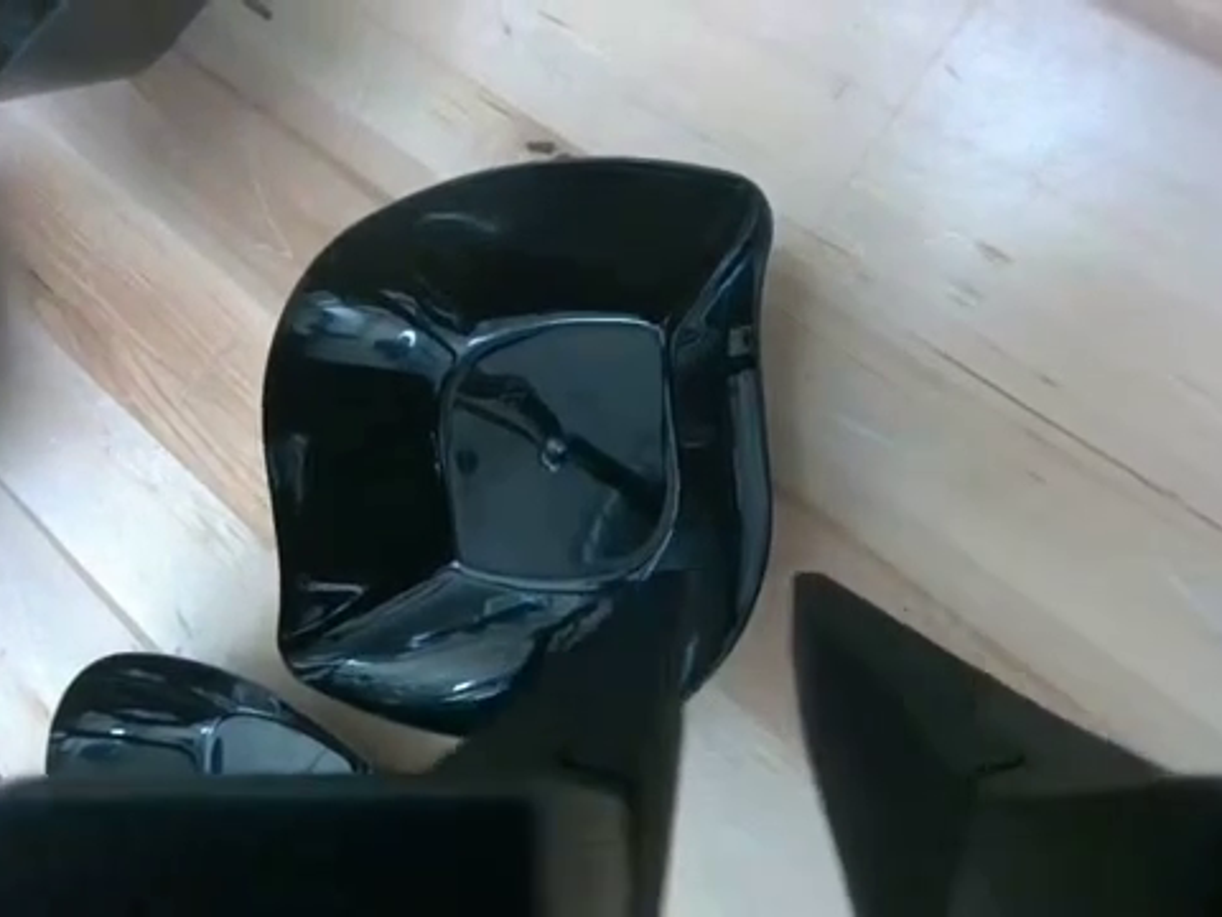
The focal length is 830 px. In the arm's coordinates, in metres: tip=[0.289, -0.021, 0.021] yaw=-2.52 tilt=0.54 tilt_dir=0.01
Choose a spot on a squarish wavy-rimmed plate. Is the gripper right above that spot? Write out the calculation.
Squarish wavy-rimmed plate: pixel (520, 475)
Going straight down, the gripper lands at: (738, 602)
Gap right in the image ≈ -0.026 m
Gap up in the image ≈ 0.017 m
Image right, in the arm's axes = (cos(yaw), sin(yaw)) = (cos(-2.52), sin(-2.52)) = (-0.813, -0.582)
Image up, in the arm's axes = (-sin(yaw), cos(yaw)) = (0.582, -0.813)
Move = gap right × image right + gap up × image up = -0.026 × (-0.813, -0.582) + 0.017 × (0.582, -0.813) = (0.031, 0.001) m
Goal = tip + move = (0.289, -0.021) + (0.031, 0.001) = (0.320, -0.020) m
Distance to move = √(0.031² + 0.001²) = 0.031 m
Lined up (within 0.02 m)? 0.031 ≥ 0.02, so no
